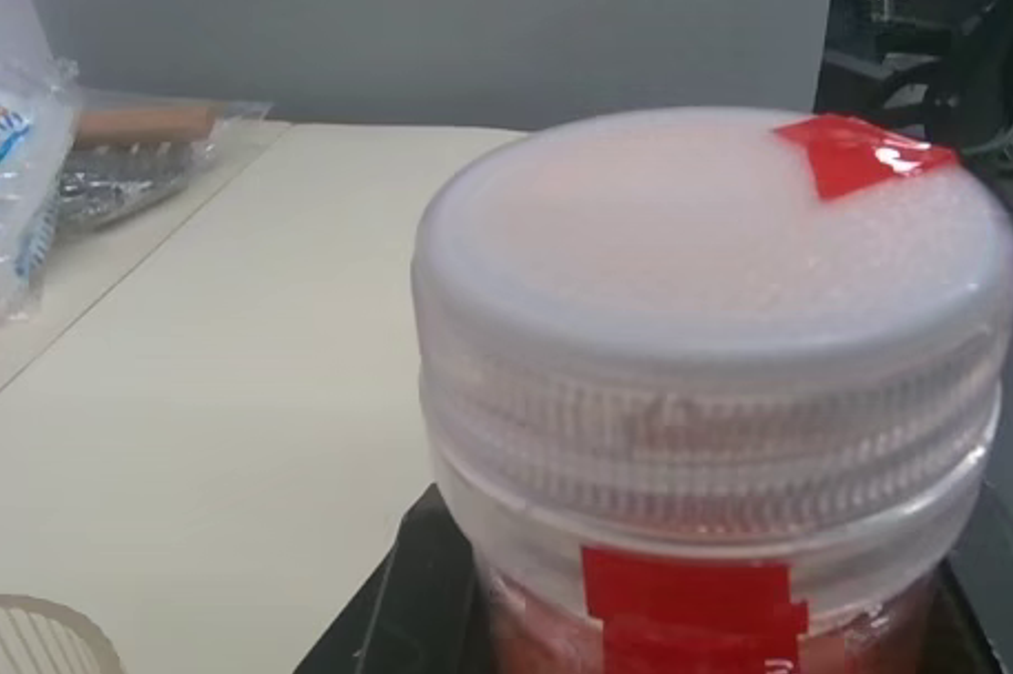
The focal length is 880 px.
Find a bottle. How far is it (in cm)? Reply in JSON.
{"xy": [688, 573], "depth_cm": 5.4}
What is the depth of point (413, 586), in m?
0.065
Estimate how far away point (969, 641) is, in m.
0.059
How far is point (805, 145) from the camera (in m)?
0.065
